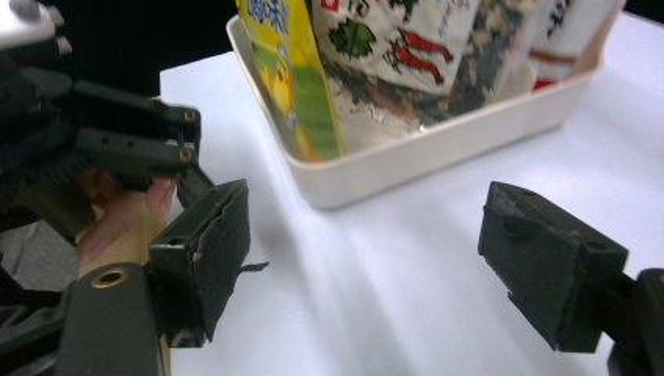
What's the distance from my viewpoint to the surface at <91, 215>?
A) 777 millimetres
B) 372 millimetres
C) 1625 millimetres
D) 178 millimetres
D) 178 millimetres
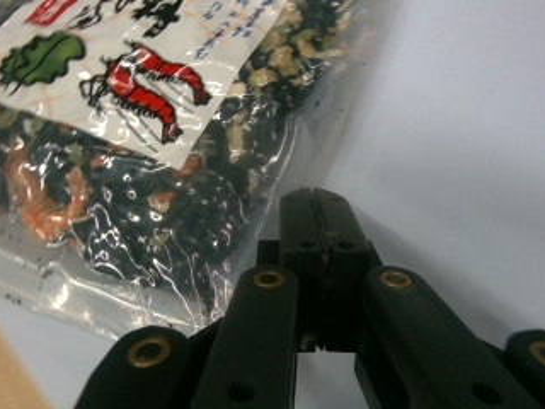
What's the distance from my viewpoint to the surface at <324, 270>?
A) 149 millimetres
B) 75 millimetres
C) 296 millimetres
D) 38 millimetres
B) 75 millimetres
